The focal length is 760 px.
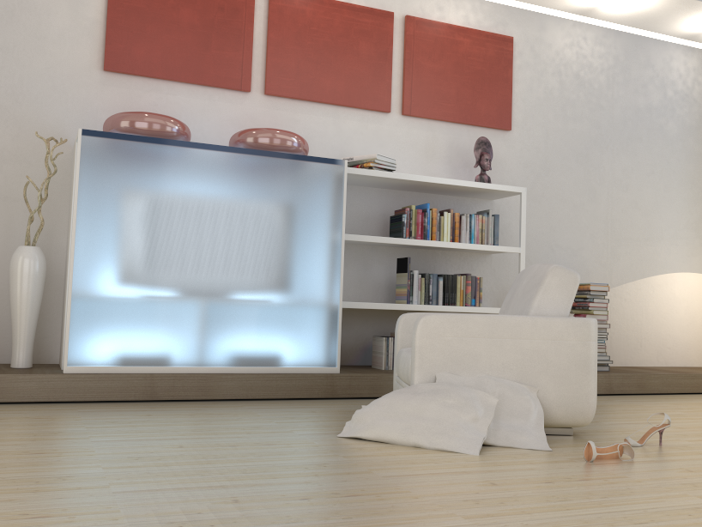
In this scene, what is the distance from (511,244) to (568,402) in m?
2.81

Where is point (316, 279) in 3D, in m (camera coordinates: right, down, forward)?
(-0.22, 0.10, 4.89)

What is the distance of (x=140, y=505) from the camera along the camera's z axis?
2.19 meters

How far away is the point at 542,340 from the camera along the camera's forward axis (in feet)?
11.9

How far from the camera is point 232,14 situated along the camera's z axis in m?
5.41

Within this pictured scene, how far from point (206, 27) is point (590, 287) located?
352cm

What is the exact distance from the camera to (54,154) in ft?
16.2

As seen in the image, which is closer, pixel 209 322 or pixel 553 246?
pixel 209 322

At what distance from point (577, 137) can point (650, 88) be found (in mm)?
986

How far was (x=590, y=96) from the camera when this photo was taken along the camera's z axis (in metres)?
6.68

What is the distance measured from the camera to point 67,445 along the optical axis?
3.05 m

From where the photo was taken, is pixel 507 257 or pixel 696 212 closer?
pixel 507 257

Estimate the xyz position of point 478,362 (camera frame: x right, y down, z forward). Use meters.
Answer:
(0.60, 0.47, 3.60)

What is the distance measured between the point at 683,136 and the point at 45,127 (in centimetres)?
554

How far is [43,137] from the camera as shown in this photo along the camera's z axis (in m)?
4.61

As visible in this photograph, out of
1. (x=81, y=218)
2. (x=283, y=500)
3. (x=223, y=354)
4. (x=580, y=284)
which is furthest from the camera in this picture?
(x=580, y=284)

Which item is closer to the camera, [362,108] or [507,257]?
[362,108]

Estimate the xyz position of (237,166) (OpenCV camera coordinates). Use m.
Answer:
(-0.70, -0.60, 4.72)

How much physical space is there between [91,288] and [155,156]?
0.86 m

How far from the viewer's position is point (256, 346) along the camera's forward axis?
15.5 ft

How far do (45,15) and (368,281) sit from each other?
2.87 meters

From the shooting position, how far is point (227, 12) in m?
5.40

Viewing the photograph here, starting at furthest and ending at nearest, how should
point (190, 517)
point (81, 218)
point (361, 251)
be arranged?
point (361, 251) > point (81, 218) > point (190, 517)
